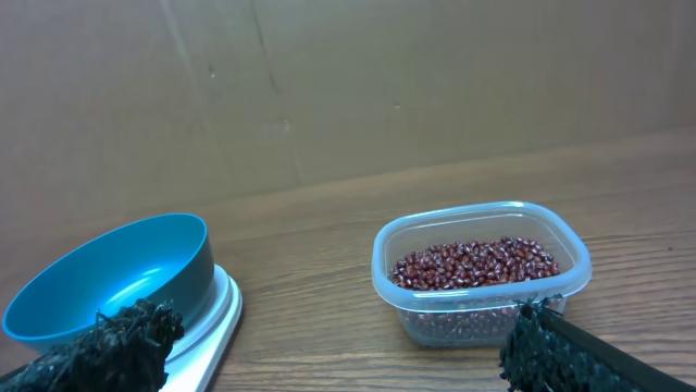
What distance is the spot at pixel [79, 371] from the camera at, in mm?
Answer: It's about 63mm away.
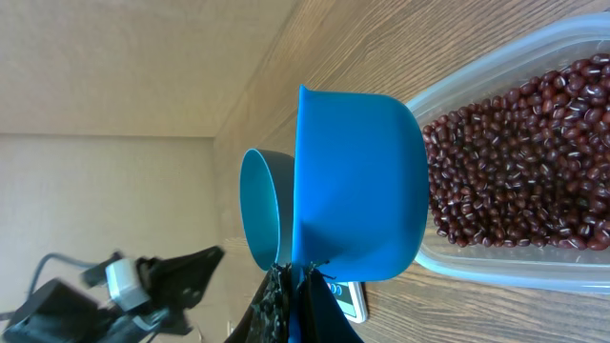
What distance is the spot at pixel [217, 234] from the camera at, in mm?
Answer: It's about 1140mm away.
